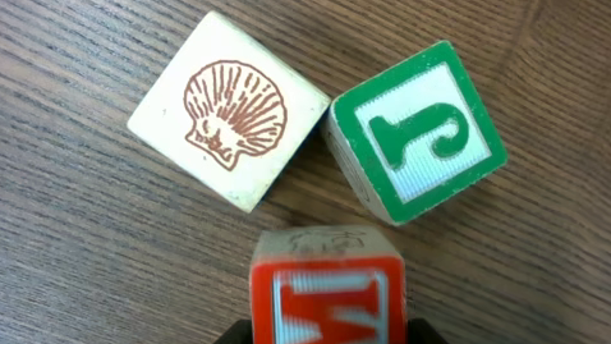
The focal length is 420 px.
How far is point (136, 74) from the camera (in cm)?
10.9
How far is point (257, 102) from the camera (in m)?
0.08
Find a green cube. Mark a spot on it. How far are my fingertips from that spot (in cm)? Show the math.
Where the fingertips would meet: pixel (330, 341), depth ≈ 9.5 cm
Green cube: pixel (408, 131), depth ≈ 8.7 cm
Ahead = object depth − fingertip depth = 8.7 − 9.5 = -0.8 cm
Right of the fingertips ≈ 1.6 cm
Down from the fingertips ≈ -4.7 cm
Straight-line distance = √(ahead² + right² + down²) = √((-0.8)² + 1.6² + (-4.7)²) = 5.0 cm
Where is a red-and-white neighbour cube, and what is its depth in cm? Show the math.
Location: (326, 269)
Edge pixels: (253, 318), (404, 312)
Size in the image = √((404 − 253)² + (318 − 312)²) = 151 px
Actual size ≈ 2.9 cm
Depth = focal length × actual size ÷ size in the image = 420 × 2.9 ÷ 151 = 8.1 cm
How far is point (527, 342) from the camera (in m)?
0.13
